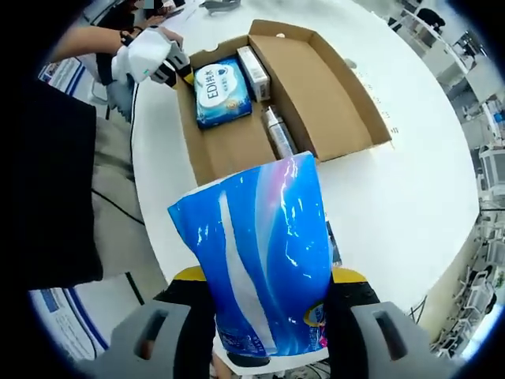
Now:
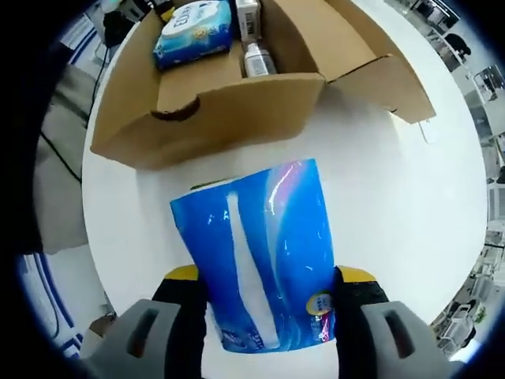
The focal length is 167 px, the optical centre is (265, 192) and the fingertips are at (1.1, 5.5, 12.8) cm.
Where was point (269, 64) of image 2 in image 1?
[285, 131]
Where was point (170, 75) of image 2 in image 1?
[210, 132]
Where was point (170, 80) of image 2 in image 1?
[212, 137]
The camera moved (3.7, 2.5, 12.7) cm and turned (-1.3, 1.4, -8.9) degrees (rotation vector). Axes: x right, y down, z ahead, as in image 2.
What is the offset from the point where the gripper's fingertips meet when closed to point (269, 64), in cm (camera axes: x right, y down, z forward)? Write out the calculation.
Same point in image 1: (285, 131)
Lens distortion: too large to triangulate
Depth by eye ≈ 12.5 cm
Right of the camera ≈ 0.3 cm
Down from the camera ≈ -12.4 cm
Offset = (right, down, depth) - fingertips = (0.3, -12.4, 12.5) - (1.1, 5.5, 12.8) = (-0.8, -17.9, -0.3) cm
Would the fingertips close on that exact spot? no
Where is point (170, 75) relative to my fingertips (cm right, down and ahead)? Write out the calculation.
Same point in image 1: (210, 132)
Lens distortion: too large to triangulate
Depth by eye ≈ 15.3 cm
Right of the camera ≈ -12.7 cm
Down from the camera ≈ -15.6 cm
Offset = (right, down, depth) - fingertips = (-12.7, -15.6, 15.3) - (1.1, 5.5, 12.8) = (-13.8, -21.1, 2.5) cm
Would the fingertips close on that exact spot? no
